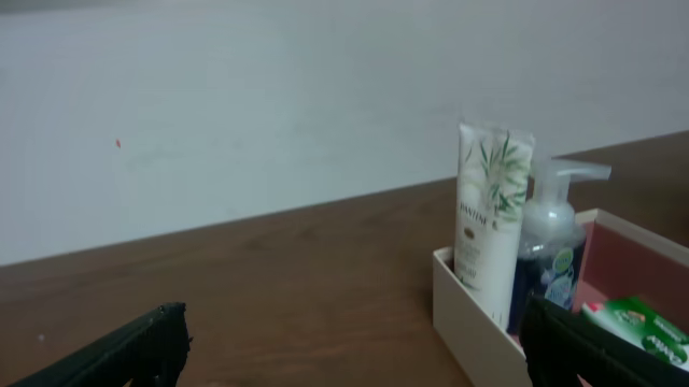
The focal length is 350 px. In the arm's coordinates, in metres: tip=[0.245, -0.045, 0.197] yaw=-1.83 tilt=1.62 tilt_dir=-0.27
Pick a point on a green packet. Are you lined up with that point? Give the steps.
Green packet: at (622, 316)
Going straight down, the gripper lands: below the picture
Error right in the picture ≈ 0.234 m
Error up in the picture ≈ 0.166 m
Picture right, in the arm's axes = (cos(yaw), sin(yaw)) = (cos(-1.83), sin(-1.83)) = (-0.256, -0.967)
Picture up, in the arm's axes = (-sin(yaw), cos(yaw)) = (0.967, -0.256)
Move = error right × picture right + error up × picture up = 0.234 × (-0.256, -0.967) + 0.166 × (0.967, -0.256) = (0.101, -0.269) m
Goal = tip + move = (0.245, -0.045) + (0.101, -0.269) = (0.346, -0.314) m
Length of the move = √(0.101² + (-0.269)²) = 0.287 m
Lined up (within 0.02 m)? 0.287 ≥ 0.02, so no
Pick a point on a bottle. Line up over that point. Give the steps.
Bottle: at (553, 237)
Going straight down, the gripper lands: below the picture
Error right in the picture ≈ 0.170 m
Error up in the picture ≈ 0.183 m
Picture right, in the arm's axes = (cos(yaw), sin(yaw)) = (cos(-1.83), sin(-1.83)) = (-0.256, -0.967)
Picture up, in the arm's axes = (-sin(yaw), cos(yaw)) = (0.967, -0.256)
Move = error right × picture right + error up × picture up = 0.170 × (-0.256, -0.967) + 0.183 × (0.967, -0.256) = (0.133, -0.211) m
Goal = tip + move = (0.245, -0.045) + (0.133, -0.211) = (0.378, -0.256) m
Length of the move = √(0.133² + (-0.211)²) = 0.249 m
Lined up already (within 0.02 m)? 0.249 ≥ 0.02, so no
